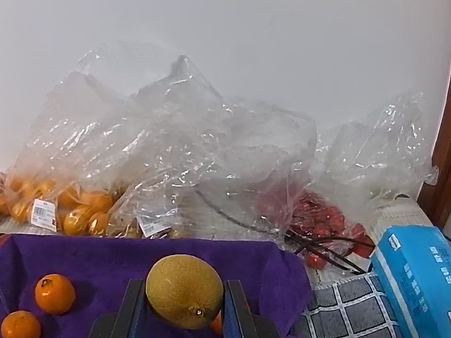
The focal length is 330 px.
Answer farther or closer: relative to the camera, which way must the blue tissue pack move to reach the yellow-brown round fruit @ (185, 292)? Closer.
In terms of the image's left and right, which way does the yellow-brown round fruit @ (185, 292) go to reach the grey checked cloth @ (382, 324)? Right.
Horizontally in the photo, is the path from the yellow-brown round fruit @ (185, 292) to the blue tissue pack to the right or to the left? Right.
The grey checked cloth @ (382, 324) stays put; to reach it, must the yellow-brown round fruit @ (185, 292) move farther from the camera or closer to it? Farther.
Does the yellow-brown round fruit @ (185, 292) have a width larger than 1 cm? Yes.
